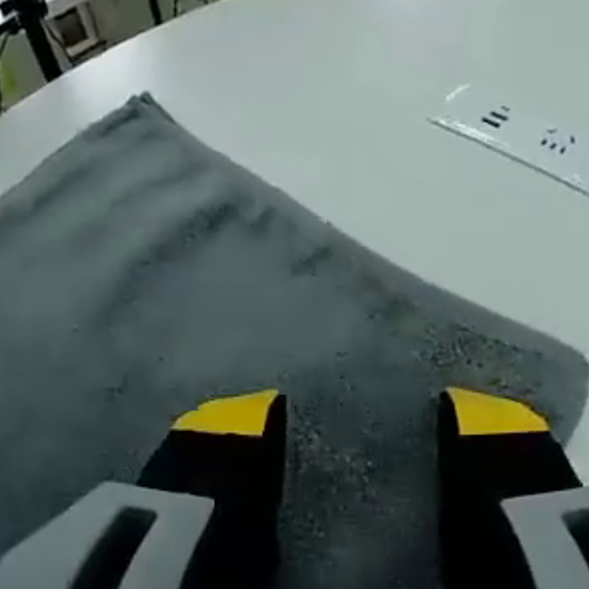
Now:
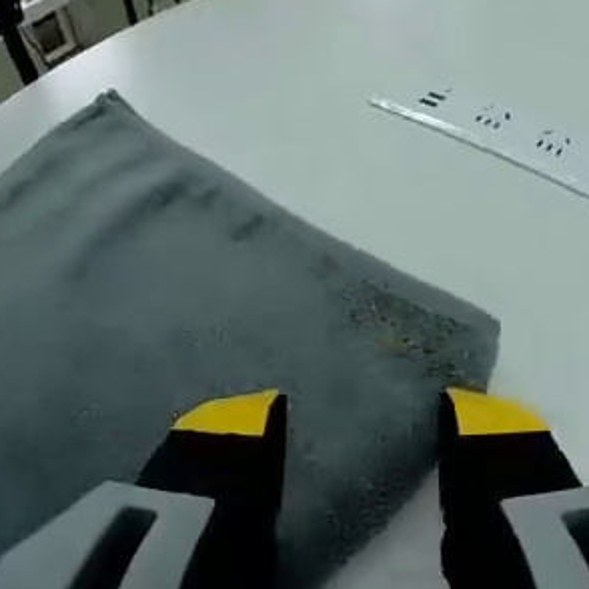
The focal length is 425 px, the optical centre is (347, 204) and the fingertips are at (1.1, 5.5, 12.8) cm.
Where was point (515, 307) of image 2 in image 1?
out of view
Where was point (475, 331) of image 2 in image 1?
[548, 358]
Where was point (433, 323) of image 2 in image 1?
[493, 347]
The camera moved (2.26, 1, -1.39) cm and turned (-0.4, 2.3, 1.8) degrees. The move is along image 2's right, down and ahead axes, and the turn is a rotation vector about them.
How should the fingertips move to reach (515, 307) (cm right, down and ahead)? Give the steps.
Match in image 1: out of view, so can't triangulate
Depth by eye ≈ 15.6 cm
Right of the camera ≈ 6.7 cm
Down from the camera ≈ 4.1 cm
From the fingertips = (right, down, depth) − fingertips = (6.7, 4.1, 15.6) − (1.1, 5.5, 12.8) = (5.6, -1.4, 2.8) cm
Between the fingers? no
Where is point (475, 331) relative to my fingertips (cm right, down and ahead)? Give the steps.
Match in image 1: (548, 358)
Lens distortion: too large to triangulate
Depth by eye ≈ 14.3 cm
Right of the camera ≈ 4.6 cm
Down from the camera ≈ 4.6 cm
From the fingertips = (right, down, depth) − fingertips = (4.6, 4.6, 14.3) − (1.1, 5.5, 12.8) = (3.5, -0.9, 1.5) cm
Between the fingers? no
